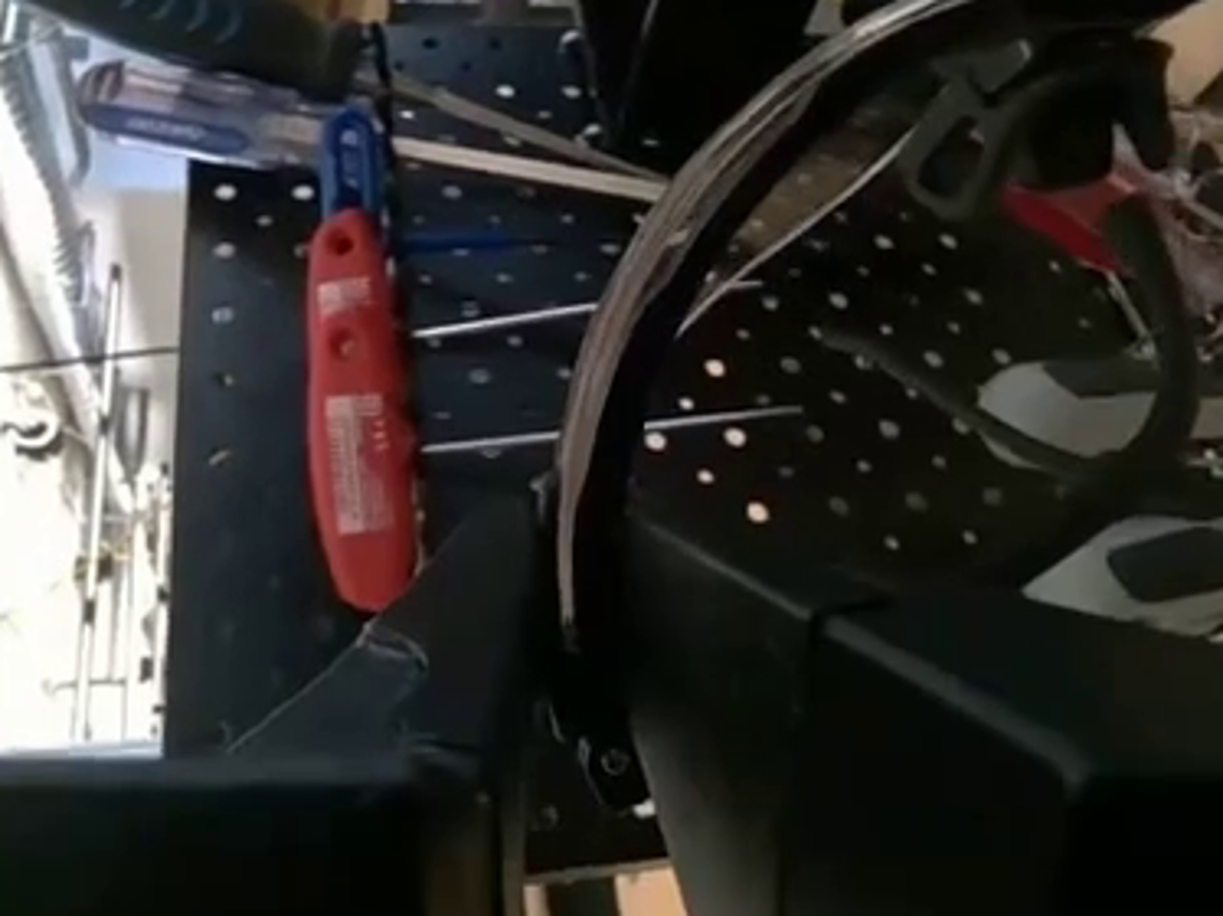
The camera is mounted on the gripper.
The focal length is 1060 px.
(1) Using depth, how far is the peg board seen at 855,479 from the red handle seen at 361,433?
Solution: 6 inches.
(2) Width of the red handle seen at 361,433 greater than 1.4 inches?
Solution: No.
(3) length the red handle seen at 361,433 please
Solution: 4 inches.
